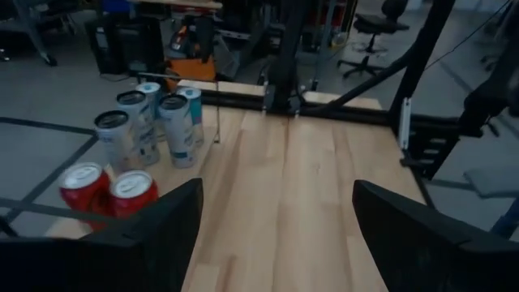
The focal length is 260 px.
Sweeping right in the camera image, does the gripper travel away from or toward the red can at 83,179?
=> away from
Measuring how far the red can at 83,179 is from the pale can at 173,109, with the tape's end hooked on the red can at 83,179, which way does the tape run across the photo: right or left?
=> right
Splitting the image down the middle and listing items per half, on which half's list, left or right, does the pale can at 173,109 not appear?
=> right
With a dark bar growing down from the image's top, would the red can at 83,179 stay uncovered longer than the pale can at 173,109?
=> yes
